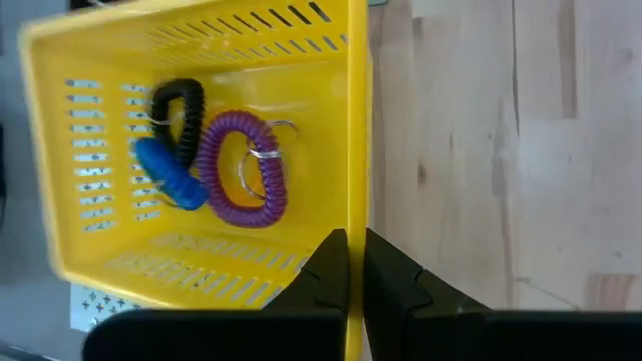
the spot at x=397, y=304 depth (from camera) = 6.4 cm
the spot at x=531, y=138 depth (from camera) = 28.5 cm
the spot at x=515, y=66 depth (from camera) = 28.9 cm
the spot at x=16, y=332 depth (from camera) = 57.5 cm
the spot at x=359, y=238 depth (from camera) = 9.4 cm
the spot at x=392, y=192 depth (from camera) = 32.8 cm
